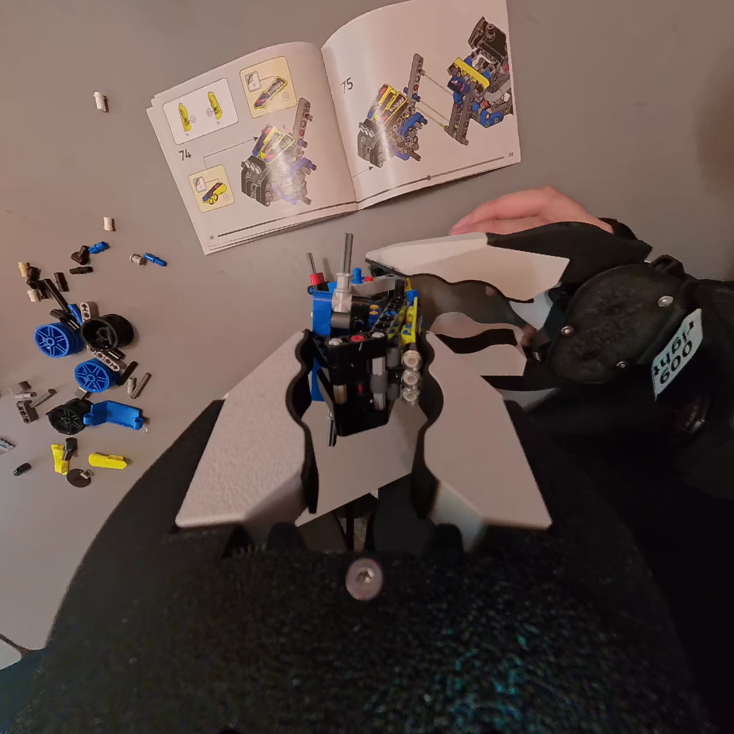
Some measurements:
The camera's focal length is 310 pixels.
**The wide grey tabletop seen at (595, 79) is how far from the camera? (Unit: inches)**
8.7

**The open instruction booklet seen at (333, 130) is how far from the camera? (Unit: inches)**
8.9

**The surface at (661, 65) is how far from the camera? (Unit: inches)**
8.6

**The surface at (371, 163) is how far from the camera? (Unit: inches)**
9.0

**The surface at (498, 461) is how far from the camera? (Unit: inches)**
2.9

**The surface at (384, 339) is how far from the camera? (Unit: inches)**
4.5

